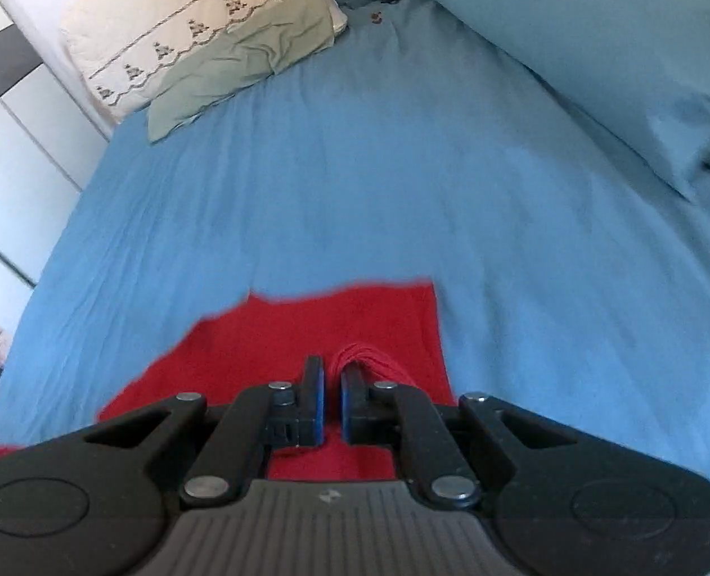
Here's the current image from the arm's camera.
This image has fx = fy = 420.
Q1. Camera distance of point (x=251, y=512) in cm?
A1. 5.3

Q2. From the viewpoint of this shot, is point (x=68, y=93) under 300 centimeters away? True or false?
A2. True

Q3. the depth at point (x=201, y=32) in cm?
A3. 109.2

Q4. What's the 3D distance point (x=50, y=37) to point (x=11, y=232) in cm?
A4. 81.8

Q5. From this vantage point, how far off is point (x=50, y=37) in cm?
A5. 105.4

Q6. For the log: distance between point (x=207, y=480) and point (x=81, y=471) in cm?
A6. 2.2

Q7. Give me the depth of point (x=207, y=480). Answer in cm.
A7. 6.0

Q8. Compare the depth of point (x=81, y=471) and point (x=11, y=232); which is closer to the camera?
A8. point (x=81, y=471)

